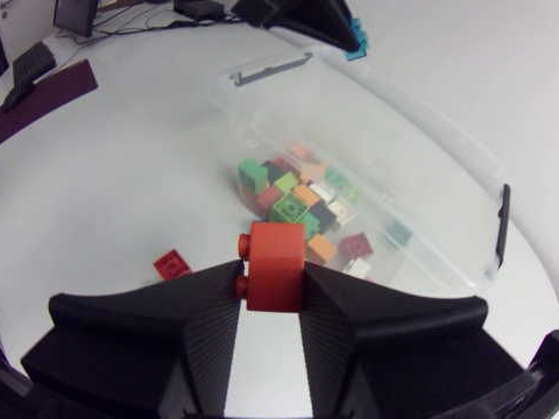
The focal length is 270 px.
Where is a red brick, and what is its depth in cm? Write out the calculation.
Pixel: (276, 268)
Edges: (267, 310), (272, 222)
Span in the image = √((272 − 267)² + (310 − 222)²) = 88 px
True span ≈ 3.3 cm
Depth = focal length × true span / span in the image = 270 × 3.3 / 88 = 10.1 cm
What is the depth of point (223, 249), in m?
0.311
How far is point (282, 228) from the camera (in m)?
0.098
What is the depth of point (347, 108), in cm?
33.0
